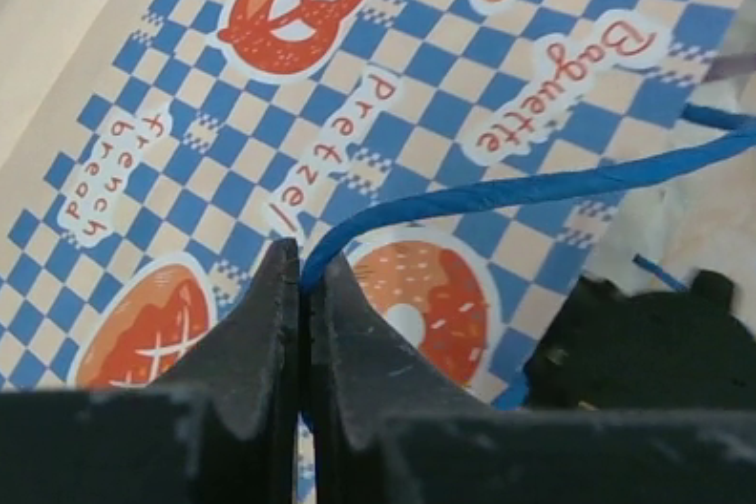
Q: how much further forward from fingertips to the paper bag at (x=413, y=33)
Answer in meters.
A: about 0.089 meters
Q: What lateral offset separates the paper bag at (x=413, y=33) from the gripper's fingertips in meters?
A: right 0.029 meters
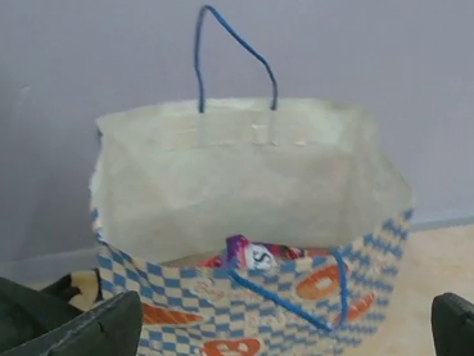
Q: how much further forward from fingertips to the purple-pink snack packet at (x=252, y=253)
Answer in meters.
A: about 0.264 meters
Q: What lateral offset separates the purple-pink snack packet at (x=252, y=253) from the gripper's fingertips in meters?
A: left 0.038 meters
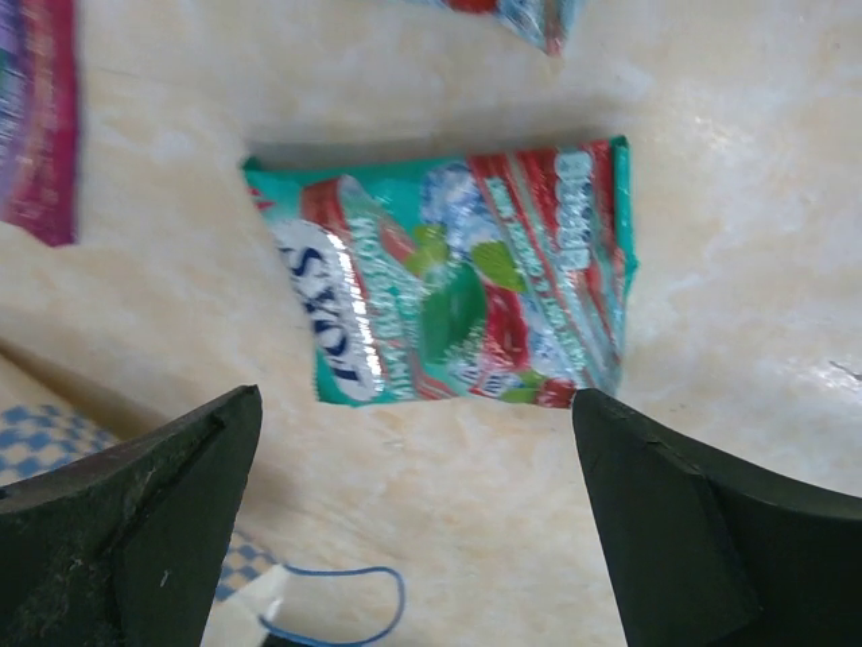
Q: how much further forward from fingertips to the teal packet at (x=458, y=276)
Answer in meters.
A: about 0.069 meters
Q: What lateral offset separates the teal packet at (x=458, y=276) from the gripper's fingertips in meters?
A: right 0.015 meters
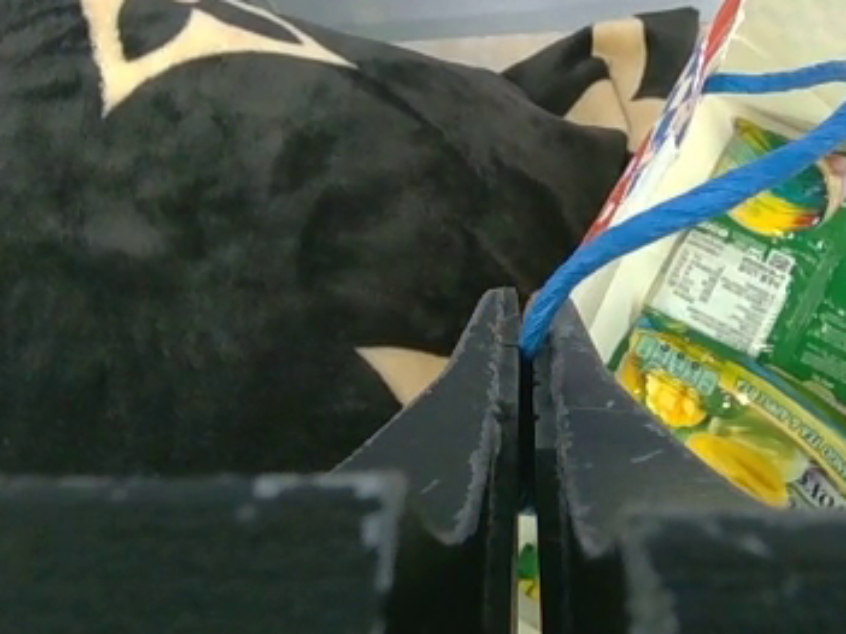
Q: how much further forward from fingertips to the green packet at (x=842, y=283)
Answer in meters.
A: about 0.178 meters
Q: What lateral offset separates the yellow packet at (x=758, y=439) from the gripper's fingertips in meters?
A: right 0.102 meters
